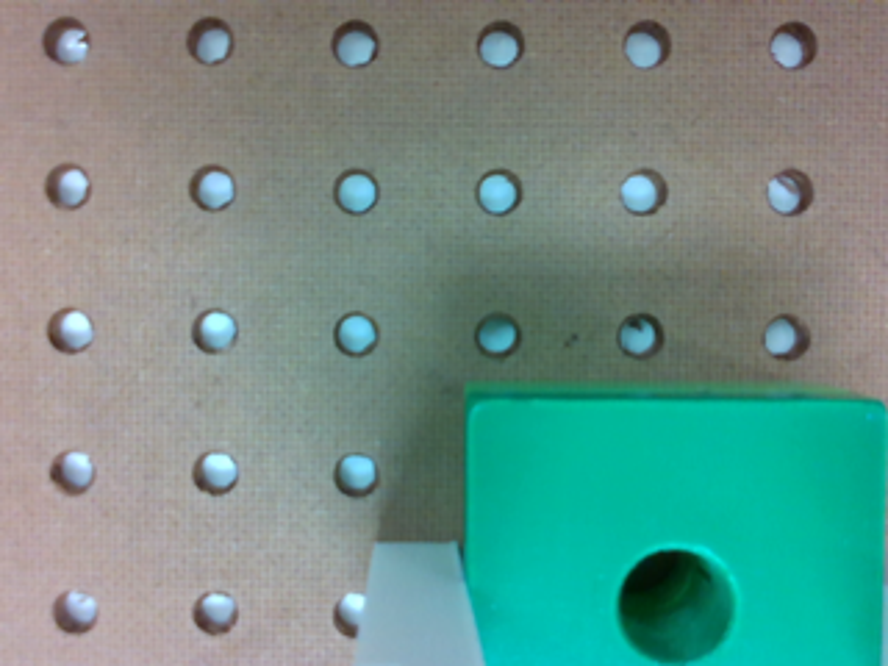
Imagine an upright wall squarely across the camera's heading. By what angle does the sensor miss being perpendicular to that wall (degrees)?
2°
